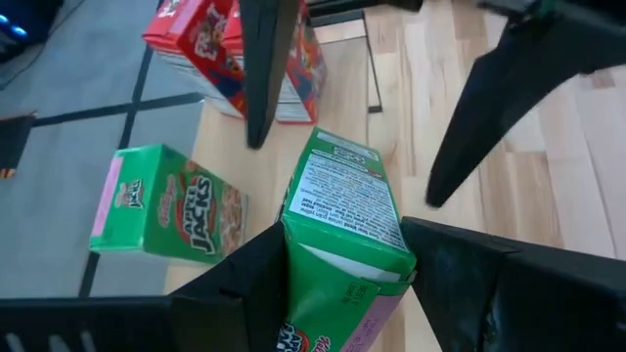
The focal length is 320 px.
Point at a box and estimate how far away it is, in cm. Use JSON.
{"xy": [170, 215], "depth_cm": 21.7}
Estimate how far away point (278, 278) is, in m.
0.083
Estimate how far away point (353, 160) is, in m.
0.136
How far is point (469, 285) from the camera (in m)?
0.066
